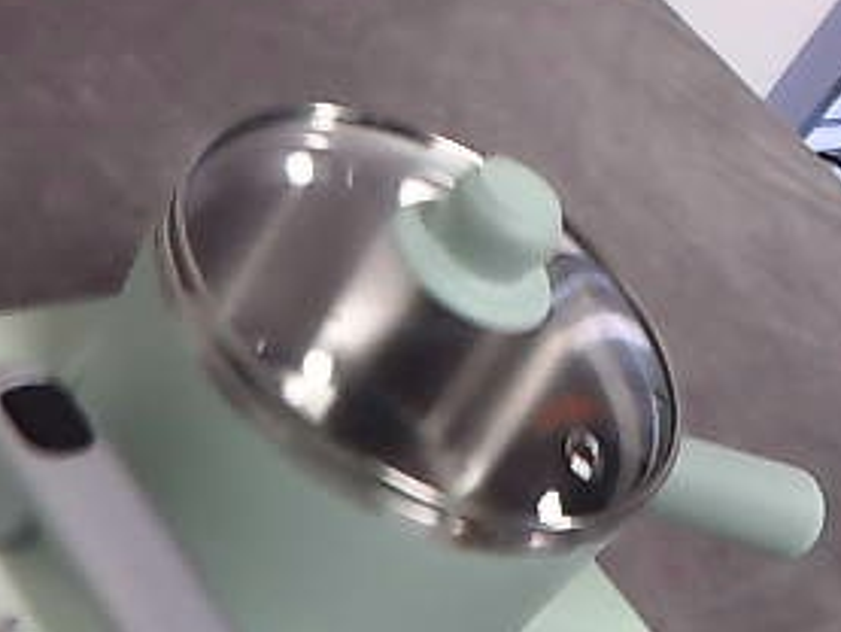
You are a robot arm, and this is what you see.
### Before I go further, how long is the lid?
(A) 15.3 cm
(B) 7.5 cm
A

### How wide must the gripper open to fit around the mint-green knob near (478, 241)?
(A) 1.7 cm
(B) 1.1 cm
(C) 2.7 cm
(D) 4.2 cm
D

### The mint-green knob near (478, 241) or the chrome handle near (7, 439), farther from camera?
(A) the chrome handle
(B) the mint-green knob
B

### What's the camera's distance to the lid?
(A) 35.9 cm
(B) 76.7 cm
A

